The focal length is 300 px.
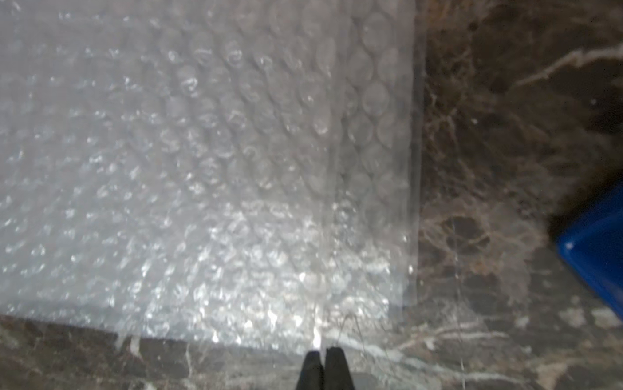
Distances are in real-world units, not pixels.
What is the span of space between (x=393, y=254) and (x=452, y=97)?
6.0 centimetres

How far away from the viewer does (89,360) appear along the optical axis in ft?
0.54

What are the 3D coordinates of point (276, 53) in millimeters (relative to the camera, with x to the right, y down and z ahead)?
(-12, -46, 104)

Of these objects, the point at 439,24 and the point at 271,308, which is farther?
the point at 271,308

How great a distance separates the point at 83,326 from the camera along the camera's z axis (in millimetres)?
159

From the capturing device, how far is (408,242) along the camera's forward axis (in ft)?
0.39

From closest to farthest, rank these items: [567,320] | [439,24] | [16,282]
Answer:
[439,24], [567,320], [16,282]

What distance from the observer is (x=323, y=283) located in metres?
0.13

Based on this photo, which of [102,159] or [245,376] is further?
[245,376]

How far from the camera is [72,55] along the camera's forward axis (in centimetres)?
11.4

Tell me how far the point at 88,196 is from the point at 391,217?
0.12m

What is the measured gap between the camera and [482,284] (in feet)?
0.40

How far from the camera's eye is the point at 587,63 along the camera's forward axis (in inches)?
3.80

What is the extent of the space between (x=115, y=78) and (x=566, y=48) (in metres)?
0.16

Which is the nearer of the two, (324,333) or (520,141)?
(520,141)

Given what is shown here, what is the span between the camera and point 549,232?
0.369ft

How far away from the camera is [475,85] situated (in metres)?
0.10

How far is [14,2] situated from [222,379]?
0.17 meters

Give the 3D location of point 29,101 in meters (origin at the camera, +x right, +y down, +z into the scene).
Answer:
(-0.109, -0.034, 0.120)

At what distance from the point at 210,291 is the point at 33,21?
4.55 inches

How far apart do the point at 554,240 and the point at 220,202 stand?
13.3cm

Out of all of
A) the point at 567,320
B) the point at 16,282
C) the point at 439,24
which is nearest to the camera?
the point at 439,24

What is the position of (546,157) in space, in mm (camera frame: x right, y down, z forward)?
(87, -13, 106)
